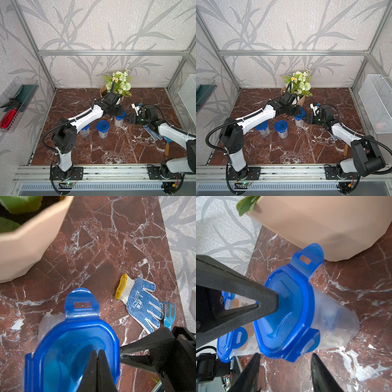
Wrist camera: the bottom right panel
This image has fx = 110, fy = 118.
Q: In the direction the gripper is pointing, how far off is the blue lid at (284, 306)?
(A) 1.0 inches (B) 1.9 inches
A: (A)
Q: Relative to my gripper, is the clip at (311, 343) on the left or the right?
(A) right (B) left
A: (A)
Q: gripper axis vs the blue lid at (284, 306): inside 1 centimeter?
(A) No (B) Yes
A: (A)
